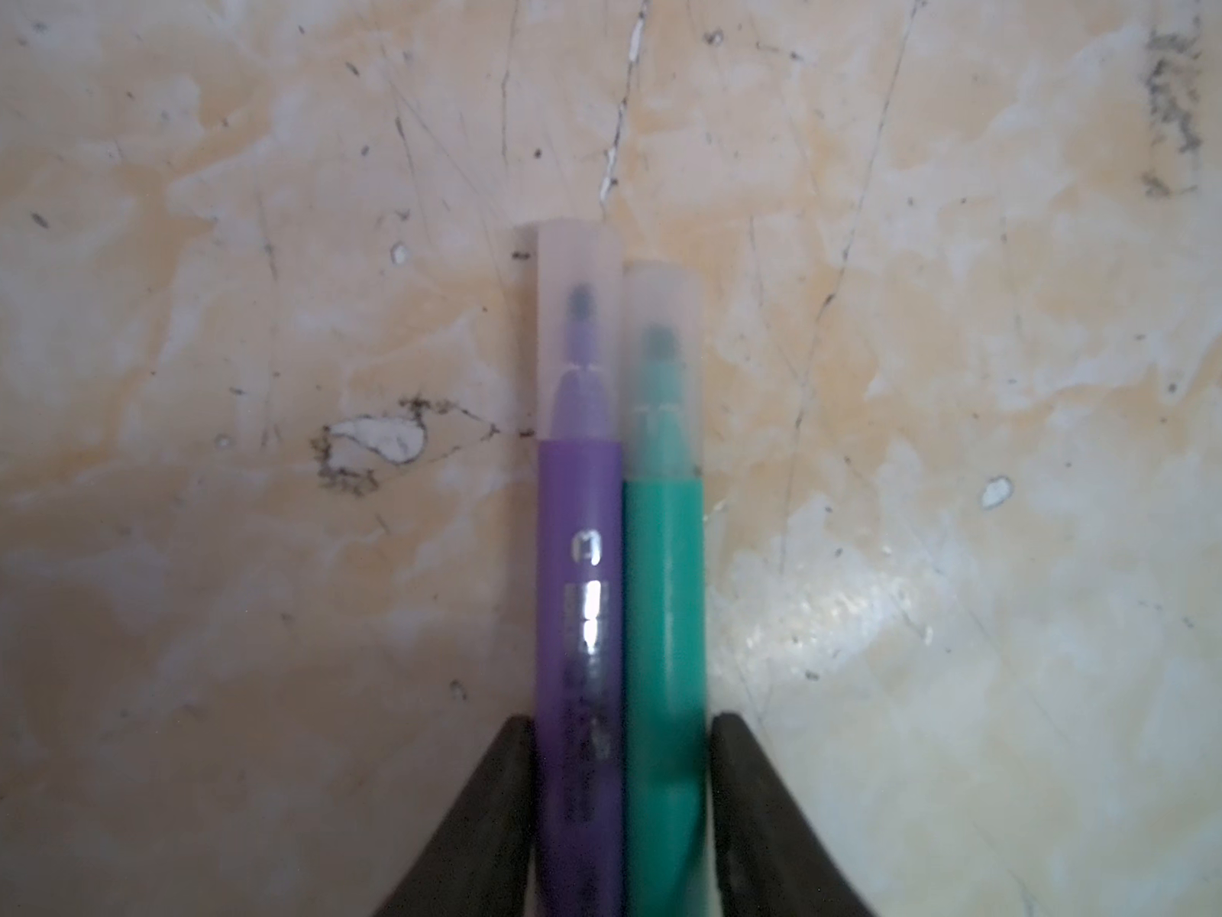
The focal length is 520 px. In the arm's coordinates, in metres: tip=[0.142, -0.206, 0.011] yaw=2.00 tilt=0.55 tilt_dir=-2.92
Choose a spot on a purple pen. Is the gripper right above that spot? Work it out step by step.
Purple pen: pixel (590, 883)
Where the gripper would land: (621, 745)
Gap right in the picture ≈ -0.006 m
Gap up in the picture ≈ -0.015 m
Picture right, in the arm's axes = (cos(yaw), sin(yaw)) = (cos(2.00), sin(2.00)) = (-0.416, 0.909)
Picture up, in the arm's axes = (-sin(yaw), cos(yaw)) = (-0.909, -0.416)
Move = gap right × picture right + gap up × picture up = -0.006 × (-0.416, 0.909) + (-0.015) × (-0.909, -0.416) = (0.016, 0.001) m
Target = tip + move = (0.142, -0.206) + (0.016, 0.001) = (0.158, -0.205) m
Length of the move = √(0.016² + 0.001²) = 0.016 m
Lined up (within 0.02 m)? 0.016 < 0.02, so yes
